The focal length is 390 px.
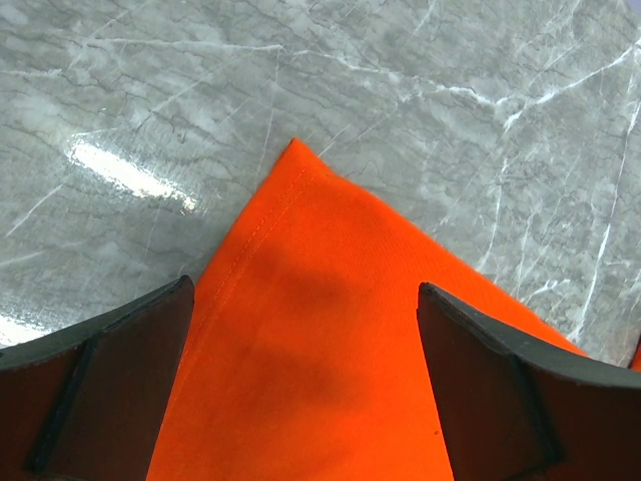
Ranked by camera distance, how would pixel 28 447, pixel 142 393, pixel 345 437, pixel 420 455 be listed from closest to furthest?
pixel 28 447, pixel 142 393, pixel 345 437, pixel 420 455

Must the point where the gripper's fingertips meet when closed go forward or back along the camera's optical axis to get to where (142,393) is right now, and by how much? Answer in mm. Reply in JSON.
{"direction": "back", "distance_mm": 41}

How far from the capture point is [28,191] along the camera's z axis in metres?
0.171

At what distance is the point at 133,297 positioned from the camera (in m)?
0.190

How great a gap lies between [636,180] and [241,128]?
1.133 feet

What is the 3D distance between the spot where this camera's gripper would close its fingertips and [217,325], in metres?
0.076

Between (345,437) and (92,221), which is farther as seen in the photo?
(345,437)

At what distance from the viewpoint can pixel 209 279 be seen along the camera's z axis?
0.201 meters

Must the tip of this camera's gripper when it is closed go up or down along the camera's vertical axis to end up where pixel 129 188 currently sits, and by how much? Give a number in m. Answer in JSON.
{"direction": "up", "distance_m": 0.044}

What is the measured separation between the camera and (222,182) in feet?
0.665

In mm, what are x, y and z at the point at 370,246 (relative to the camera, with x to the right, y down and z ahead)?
(30, 2, 235)

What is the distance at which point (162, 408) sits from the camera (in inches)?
4.84

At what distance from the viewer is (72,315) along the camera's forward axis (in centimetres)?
18.0

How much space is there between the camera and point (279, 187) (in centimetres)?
20.7

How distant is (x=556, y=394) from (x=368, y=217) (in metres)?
0.174

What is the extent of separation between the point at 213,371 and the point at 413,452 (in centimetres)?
14.7

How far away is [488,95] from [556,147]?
0.077 meters

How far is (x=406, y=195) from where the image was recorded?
0.247 m

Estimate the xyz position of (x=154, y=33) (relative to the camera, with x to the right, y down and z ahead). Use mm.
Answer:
(-79, -100, 186)

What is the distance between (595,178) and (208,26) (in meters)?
0.312

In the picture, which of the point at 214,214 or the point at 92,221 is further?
the point at 214,214

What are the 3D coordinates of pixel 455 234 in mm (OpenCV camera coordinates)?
(92, -5, 264)

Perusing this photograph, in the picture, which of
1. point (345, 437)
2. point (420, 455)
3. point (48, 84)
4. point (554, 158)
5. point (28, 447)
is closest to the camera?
point (28, 447)

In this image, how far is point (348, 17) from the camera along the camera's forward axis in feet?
0.735

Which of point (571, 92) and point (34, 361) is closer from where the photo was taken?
point (34, 361)

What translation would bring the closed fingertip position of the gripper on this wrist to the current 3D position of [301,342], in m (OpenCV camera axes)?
(-0.004, 0.039, 0.073)

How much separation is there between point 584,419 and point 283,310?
0.173 metres
